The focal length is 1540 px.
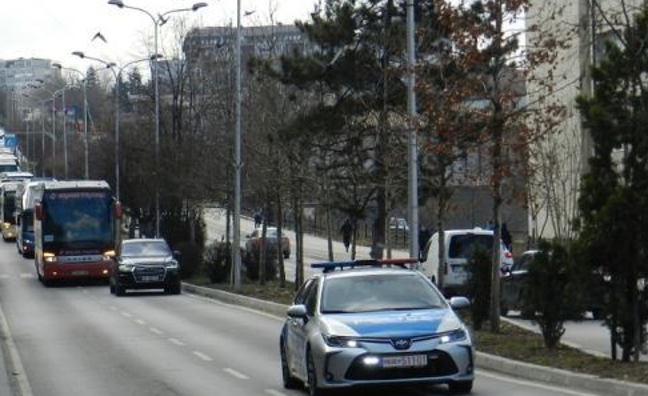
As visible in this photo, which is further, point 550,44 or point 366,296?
point 550,44

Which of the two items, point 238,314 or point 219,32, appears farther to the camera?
point 219,32

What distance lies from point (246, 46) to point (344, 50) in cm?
1696

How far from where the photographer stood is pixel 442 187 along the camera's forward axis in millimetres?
27674

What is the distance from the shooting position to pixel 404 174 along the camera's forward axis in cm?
3912

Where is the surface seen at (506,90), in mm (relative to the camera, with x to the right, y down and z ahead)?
(2895, -1718, 24595)

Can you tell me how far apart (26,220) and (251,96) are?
30.9 m

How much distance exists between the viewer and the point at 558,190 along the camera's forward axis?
2279 inches

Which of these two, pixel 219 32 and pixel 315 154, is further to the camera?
pixel 219 32

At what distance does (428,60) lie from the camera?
3112 centimetres

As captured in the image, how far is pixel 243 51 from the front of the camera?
61541 millimetres

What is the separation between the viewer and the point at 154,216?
74.8 meters

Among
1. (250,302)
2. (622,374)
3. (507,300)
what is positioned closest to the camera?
(622,374)

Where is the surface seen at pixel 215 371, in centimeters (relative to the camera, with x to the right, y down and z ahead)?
(-151, 241, 2144)

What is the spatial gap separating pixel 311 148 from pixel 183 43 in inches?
1018

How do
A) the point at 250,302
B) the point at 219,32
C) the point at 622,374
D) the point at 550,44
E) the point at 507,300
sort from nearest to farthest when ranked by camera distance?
the point at 622,374 < the point at 550,44 < the point at 507,300 < the point at 250,302 < the point at 219,32

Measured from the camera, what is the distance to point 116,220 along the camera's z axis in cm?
5481

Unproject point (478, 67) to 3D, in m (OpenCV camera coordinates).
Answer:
(2.49, -2.11, 24.95)

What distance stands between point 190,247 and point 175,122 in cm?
964

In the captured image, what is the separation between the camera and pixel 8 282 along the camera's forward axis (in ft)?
195

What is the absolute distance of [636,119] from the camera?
1777 cm

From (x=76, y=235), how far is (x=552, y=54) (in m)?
32.5

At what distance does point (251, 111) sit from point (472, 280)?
25357mm
